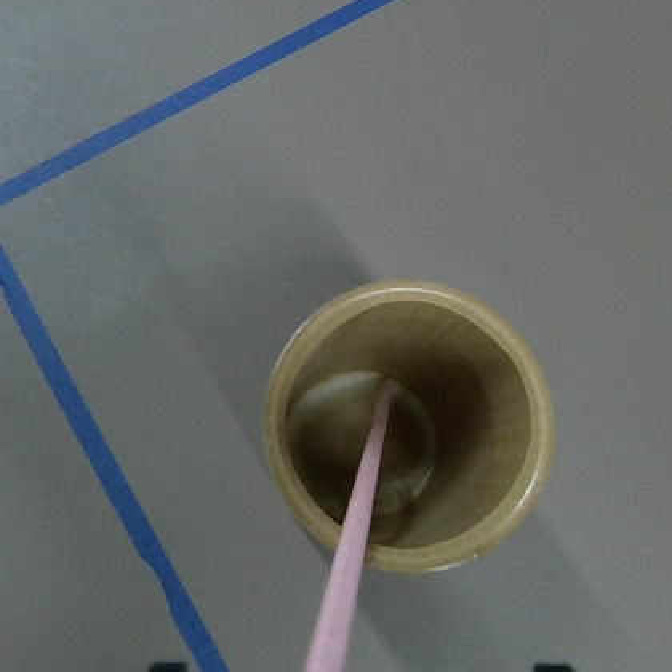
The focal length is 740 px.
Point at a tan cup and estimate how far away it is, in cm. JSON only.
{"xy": [320, 396], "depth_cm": 32.0}
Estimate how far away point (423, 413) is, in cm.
31.8
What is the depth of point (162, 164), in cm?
36.1
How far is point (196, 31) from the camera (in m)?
0.380
